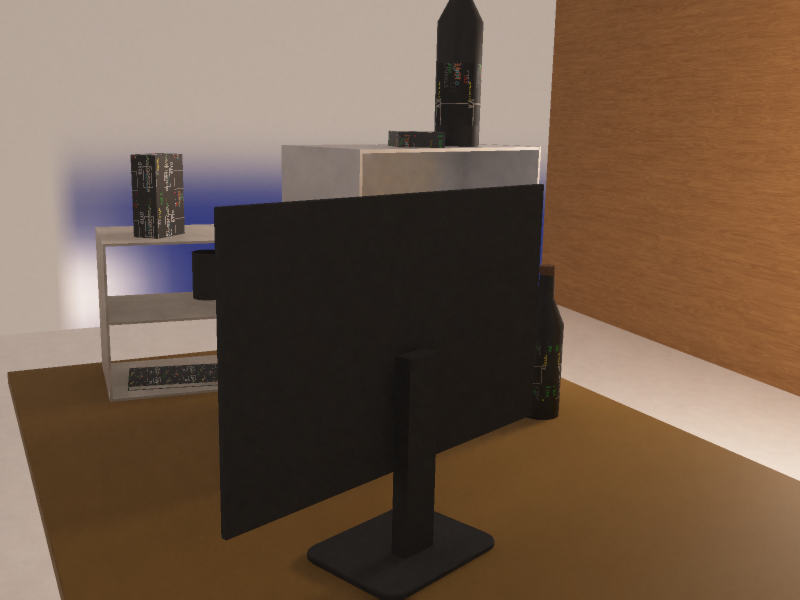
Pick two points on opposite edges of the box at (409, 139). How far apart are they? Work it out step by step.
Physical size ≈ 10.3 cm
Edges: (388, 139), (444, 139)
Apparent size = 444 - 388 = 56 px
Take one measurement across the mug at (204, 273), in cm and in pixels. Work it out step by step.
Physical size ≈ 11.0 cm
Edges: (204, 250), (204, 299)
Apparent size = 299 - 250 = 49 px
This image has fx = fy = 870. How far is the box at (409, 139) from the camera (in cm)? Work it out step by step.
Depth = focal length · physical size / apparent size = 870 · 10.3 / 56 = 160.0 cm
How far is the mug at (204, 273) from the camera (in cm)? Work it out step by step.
Depth = focal length · physical size / apparent size = 870 · 11.0 / 49 = 195.3 cm
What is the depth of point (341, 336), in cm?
101.4
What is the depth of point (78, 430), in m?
1.59
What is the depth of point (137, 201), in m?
1.76
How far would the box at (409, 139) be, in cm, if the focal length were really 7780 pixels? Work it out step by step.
Depth = focal length · physical size / apparent size = 7780 · 10.3 / 56 = 1431.0 cm
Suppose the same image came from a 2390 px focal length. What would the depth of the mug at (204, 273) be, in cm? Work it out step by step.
Depth = focal length · physical size / apparent size = 2390 · 11.0 / 49 = 536.5 cm
